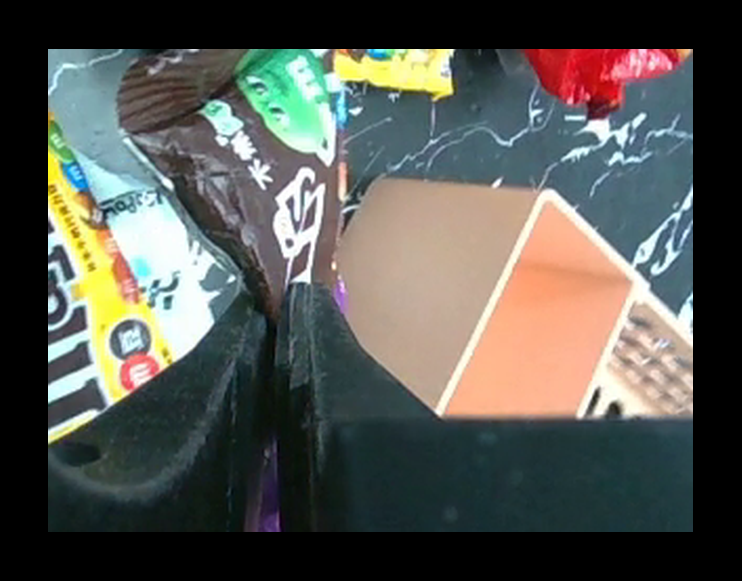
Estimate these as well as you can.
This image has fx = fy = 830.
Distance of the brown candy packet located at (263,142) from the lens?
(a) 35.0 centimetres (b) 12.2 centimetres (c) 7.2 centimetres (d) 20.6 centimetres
b
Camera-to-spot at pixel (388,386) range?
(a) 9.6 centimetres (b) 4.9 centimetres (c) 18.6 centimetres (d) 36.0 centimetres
a
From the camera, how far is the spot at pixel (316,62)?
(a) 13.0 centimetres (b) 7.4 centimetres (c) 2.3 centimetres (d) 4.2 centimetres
a
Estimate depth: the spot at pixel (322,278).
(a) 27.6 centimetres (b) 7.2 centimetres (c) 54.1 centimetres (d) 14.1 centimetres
d
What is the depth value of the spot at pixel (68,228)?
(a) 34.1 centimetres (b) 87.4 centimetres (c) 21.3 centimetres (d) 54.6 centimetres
c
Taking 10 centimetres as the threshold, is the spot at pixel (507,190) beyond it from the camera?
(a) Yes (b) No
a
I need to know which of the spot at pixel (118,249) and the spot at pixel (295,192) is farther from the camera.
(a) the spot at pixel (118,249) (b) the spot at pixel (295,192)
a
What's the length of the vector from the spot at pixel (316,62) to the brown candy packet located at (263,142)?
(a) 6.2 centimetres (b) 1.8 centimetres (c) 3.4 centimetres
b
